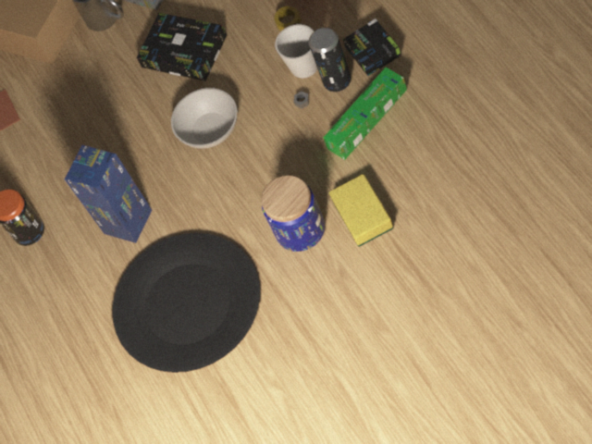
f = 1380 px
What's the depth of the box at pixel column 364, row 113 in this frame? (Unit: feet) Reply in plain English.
The box at pixel column 364, row 113 is at a depth of 7.9ft.
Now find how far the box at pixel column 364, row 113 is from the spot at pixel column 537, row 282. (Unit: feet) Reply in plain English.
The box at pixel column 364, row 113 lies at a distance from the spot at pixel column 537, row 282 of about 1.4ft.
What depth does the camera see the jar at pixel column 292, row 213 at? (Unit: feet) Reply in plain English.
The jar at pixel column 292, row 213 appears at a camera distance of 7.4ft.
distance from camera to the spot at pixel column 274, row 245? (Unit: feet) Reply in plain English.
Measured from the camera, the spot at pixel column 274, row 245 is 7.8ft away.
